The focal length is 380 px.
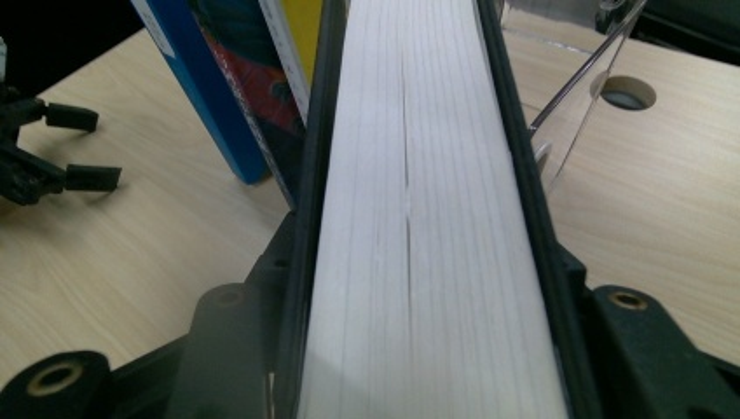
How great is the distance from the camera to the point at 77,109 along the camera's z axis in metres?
0.377

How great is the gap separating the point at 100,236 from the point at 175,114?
0.147 m

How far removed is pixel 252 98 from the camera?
0.690 feet

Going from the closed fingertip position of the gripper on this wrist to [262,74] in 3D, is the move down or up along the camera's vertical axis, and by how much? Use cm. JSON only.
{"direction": "up", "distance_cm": 8.0}

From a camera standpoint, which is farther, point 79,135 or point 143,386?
point 79,135

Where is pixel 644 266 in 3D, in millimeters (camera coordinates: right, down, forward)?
(194, 40, 265)

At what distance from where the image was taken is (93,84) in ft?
1.440

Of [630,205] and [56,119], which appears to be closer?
[630,205]

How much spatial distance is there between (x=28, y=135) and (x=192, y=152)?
19.7cm

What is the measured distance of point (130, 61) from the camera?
456 mm

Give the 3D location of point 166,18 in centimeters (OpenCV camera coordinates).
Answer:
(-11.5, -10.8, 21.4)

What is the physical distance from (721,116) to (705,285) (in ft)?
0.578

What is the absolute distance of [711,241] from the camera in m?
0.270

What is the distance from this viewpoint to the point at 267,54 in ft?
0.668

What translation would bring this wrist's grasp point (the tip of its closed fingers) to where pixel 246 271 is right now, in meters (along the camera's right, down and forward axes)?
(-0.102, 0.041, 0.177)

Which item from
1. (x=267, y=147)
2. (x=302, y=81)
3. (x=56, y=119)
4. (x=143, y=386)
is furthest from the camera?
(x=56, y=119)

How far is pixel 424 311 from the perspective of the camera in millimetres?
64

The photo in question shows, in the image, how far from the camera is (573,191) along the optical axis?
0.304 metres

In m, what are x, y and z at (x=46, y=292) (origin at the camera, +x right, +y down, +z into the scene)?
(-0.253, 0.065, 0.295)

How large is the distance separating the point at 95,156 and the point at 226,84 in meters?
0.211

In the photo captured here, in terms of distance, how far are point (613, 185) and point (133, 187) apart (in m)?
0.415

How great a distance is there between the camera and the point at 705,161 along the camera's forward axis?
308mm

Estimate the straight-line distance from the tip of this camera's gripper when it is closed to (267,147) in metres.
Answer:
0.152

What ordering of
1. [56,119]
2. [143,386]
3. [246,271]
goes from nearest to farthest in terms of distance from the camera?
[143,386], [246,271], [56,119]

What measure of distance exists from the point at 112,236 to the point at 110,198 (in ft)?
0.146

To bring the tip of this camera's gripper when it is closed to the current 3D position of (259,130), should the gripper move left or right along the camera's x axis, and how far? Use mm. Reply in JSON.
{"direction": "left", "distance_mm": 75}
